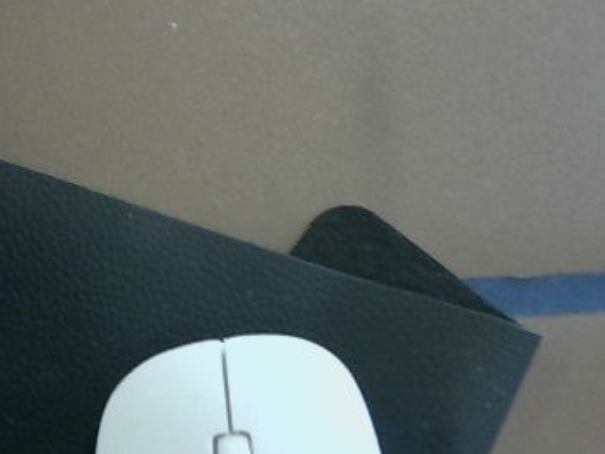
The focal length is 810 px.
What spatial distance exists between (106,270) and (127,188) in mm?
19

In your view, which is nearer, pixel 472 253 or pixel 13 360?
pixel 13 360

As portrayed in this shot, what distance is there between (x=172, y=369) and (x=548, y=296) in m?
0.09

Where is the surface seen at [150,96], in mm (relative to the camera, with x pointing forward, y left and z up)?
(186, 35, 30)

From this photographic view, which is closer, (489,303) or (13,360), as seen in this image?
(13,360)

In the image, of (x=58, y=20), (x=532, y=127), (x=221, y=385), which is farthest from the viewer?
(x=532, y=127)

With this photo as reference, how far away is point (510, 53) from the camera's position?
20.5 centimetres

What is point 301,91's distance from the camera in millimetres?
193

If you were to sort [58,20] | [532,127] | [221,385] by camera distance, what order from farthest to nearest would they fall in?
1. [532,127]
2. [58,20]
3. [221,385]

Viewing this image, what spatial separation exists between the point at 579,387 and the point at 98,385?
0.11m

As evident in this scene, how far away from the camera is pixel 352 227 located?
0.627ft

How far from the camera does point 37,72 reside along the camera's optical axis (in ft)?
0.59

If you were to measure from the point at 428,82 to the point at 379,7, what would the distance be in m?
0.02

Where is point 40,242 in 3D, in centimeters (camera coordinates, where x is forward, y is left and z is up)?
(17.5, 5.8, -0.3)

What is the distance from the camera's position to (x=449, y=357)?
187 millimetres

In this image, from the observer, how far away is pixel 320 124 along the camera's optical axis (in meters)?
0.19

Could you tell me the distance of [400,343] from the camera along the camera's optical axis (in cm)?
18.7

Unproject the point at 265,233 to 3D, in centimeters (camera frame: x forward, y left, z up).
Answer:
(18.7, 0.9, -0.2)

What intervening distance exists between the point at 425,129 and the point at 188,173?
58mm

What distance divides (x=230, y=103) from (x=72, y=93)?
3.7 cm

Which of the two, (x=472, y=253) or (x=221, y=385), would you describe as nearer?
(x=221, y=385)

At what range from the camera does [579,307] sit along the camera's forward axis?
0.660 feet

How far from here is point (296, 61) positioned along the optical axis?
194 mm
